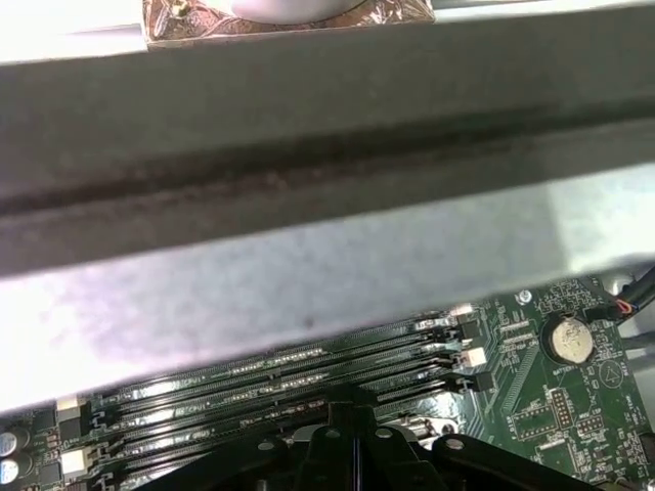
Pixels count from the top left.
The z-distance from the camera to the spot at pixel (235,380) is 6 in.
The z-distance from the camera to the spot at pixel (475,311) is 7 in.
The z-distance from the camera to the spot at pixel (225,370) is 6 in.
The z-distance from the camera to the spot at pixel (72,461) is 5 in.
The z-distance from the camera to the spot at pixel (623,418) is 7 in.
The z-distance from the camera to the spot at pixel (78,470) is 5 in.
